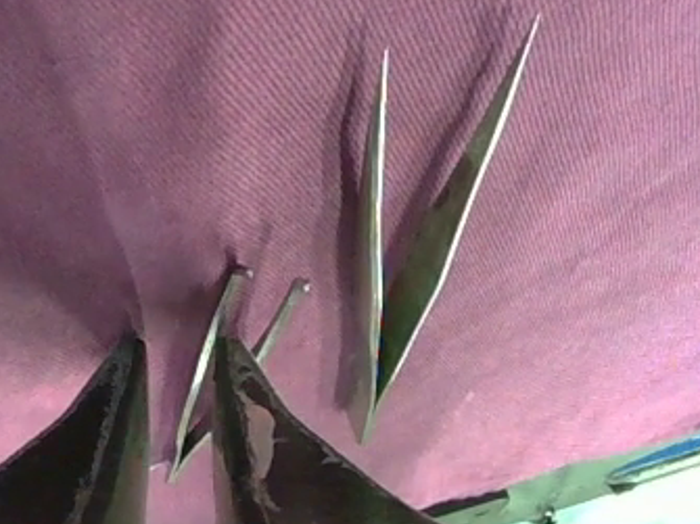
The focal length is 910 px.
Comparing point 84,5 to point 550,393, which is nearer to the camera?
point 84,5

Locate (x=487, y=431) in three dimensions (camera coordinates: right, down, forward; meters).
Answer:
(0.039, 0.050, 0.278)

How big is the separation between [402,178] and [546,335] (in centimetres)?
9.7

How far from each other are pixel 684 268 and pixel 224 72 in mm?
138

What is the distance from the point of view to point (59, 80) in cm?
8.6

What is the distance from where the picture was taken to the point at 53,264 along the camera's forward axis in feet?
0.376

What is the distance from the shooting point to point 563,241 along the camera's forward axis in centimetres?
16.9

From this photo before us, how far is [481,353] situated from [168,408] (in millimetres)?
75

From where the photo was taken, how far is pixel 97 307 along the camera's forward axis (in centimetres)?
12.9

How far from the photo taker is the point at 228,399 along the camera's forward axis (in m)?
0.112

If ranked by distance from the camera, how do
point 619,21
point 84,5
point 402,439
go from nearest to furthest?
point 84,5 → point 619,21 → point 402,439

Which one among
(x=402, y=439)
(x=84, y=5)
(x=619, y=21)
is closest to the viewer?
(x=84, y=5)

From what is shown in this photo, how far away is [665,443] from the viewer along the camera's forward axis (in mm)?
393

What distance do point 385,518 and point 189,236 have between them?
0.055 meters

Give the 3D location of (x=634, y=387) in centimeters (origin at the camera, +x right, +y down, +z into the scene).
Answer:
(8.1, 3.6, 28.3)

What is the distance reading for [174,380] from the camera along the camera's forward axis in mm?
161

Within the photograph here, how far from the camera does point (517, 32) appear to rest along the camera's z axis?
0.354 feet

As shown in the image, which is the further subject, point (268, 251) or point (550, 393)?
point (550, 393)

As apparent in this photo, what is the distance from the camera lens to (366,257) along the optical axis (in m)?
0.136

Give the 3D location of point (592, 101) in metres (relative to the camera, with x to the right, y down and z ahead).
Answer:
(0.032, -0.022, 0.128)

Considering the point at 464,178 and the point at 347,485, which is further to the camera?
the point at 464,178

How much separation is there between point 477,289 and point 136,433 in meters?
0.081
